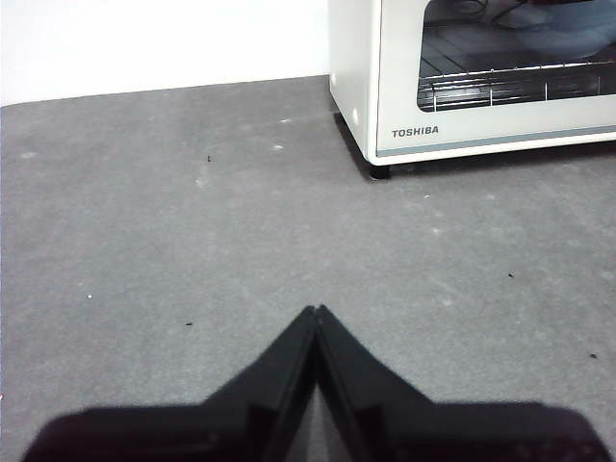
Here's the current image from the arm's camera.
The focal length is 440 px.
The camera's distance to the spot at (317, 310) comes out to 13 cm.
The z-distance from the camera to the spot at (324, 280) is 30 cm.
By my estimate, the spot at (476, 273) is 30 cm from the camera.
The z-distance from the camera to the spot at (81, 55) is 62 cm.
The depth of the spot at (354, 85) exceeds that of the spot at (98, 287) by 10 cm.
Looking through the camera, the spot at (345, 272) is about 31 cm away.
